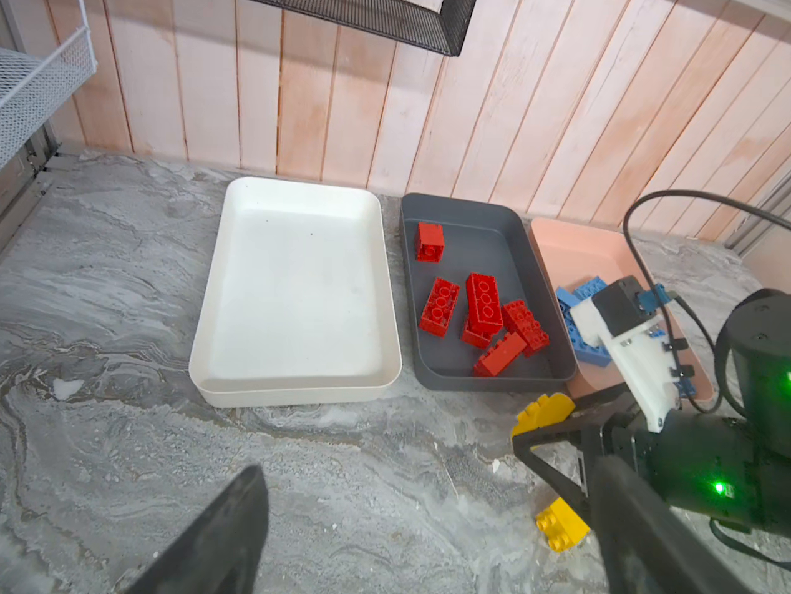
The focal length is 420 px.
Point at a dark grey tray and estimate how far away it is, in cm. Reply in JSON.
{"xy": [486, 238], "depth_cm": 63.7}
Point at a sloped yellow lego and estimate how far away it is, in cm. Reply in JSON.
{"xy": [561, 524], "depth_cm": 36.3}
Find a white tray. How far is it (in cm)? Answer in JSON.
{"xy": [295, 340], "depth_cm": 43.9}
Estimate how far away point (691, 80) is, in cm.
63.9
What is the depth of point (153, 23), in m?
0.490
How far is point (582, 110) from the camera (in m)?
0.646
